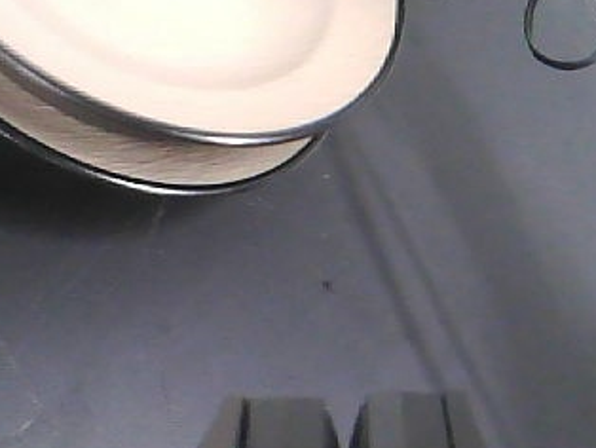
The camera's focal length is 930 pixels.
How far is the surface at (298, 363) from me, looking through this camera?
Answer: 422 mm
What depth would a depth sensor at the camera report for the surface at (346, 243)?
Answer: 473 mm
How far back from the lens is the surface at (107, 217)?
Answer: 401 mm
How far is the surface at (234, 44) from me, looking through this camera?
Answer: 410 mm
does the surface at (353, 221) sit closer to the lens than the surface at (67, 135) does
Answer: No
